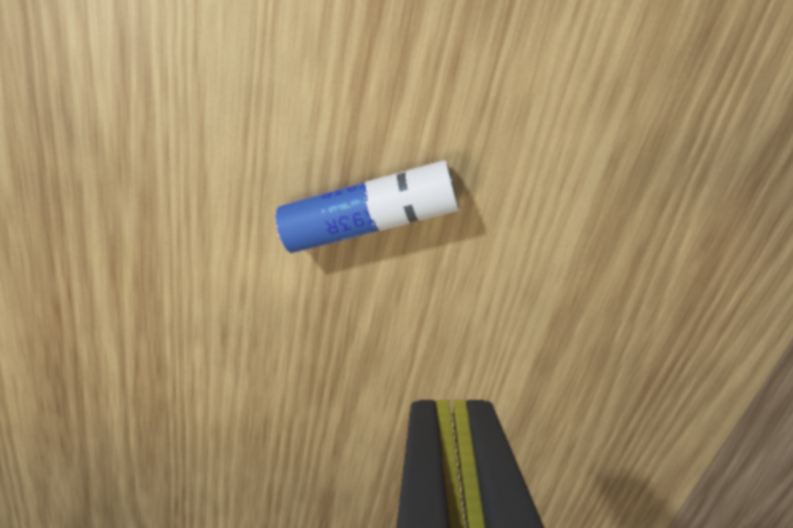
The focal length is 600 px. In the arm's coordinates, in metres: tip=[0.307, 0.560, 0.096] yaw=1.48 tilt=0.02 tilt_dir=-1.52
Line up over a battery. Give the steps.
Battery: pixel (367, 208)
Spot straight below the gripper: (433, 215)
Offset right in the image ≈ -0.017 m
Offset up in the image ≈ 0.003 m
Image right, in the arm's axes = (cos(yaw), sin(yaw)) = (cos(1.48), sin(1.48)) = (0.091, 0.996)
Image up, in the arm's axes = (-sin(yaw), cos(yaw)) = (-0.996, 0.091)
Move = offset right × image right + offset up × image up = -0.017 × (0.091, 0.996) + 0.003 × (-0.996, 0.091) = (-0.005, -0.017) m
New position = tip + move = (0.307, 0.560) + (-0.005, -0.017) = (0.302, 0.543) m
Length of the move = √((-0.005)² + (-0.017)²) = 0.018 m
Lined up before moving (within 0.02 m)? 0.018 < 0.02, so yes
